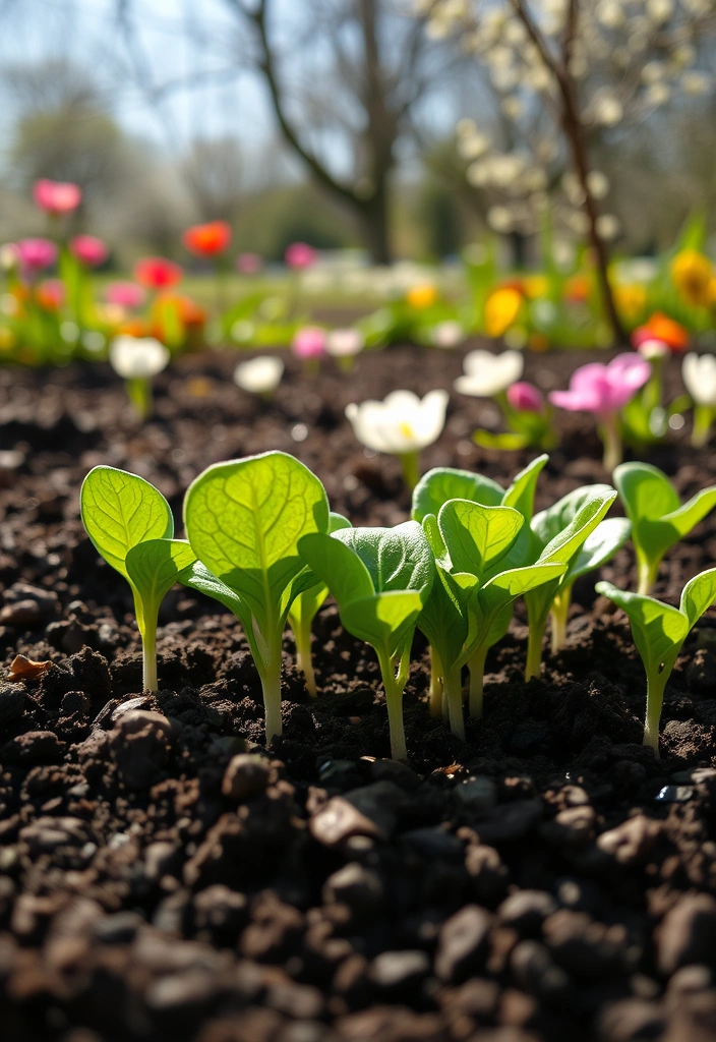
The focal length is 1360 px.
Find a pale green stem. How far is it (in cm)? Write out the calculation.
Location: (394, 706)
Edges: (385, 654), (401, 758)
Apparent size = sqrt((401 - 385)^2 + (758 - 654)^2) = 105 px
Actual size ≈ 3.1 cm
Distance = focal length * actual size / apparent size = 1360 * 3.1 / 105 = 40.2 cm
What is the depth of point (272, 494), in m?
0.372
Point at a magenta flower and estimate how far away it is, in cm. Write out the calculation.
Location: (605, 396)
Edges: (605, 468), (618, 354)
Apparent size = sqrt((618 - 605)^2 + (468 - 354)^2) = 115 px
Actual size ≈ 5.2 cm
Distance = focal length * actual size / apparent size = 1360 * 5.2 / 115 = 61.5 cm
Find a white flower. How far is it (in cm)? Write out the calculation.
Location: (399, 421)
Edges: (353, 428), (444, 415)
Apparent size = sqrt((444 - 353)^2 + (428 - 415)^2) = 92 px
Actual size ≈ 3.8 cm
Distance = focal length * actual size / apparent size = 1360 * 3.8 / 92 = 56.2 cm
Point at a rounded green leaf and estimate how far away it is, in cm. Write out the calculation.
Location: (122, 514)
Edges: (94, 468), (140, 541)
Apparent size = sqrt((140 - 94)^2 + (541 - 468)^2) = 86 px
Actual size ≈ 2.7 cm
Distance = focal length * actual size / apparent size = 1360 * 2.7 / 86 = 42.7 cm
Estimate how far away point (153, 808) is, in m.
0.374
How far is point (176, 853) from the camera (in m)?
0.362
